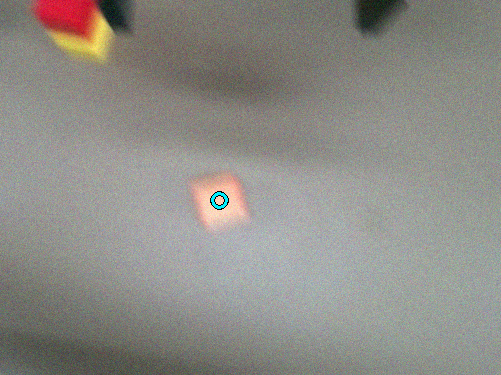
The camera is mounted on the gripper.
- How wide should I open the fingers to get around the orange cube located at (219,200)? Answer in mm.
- Approximately 55 mm.
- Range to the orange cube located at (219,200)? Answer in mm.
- Approximately 439 mm.
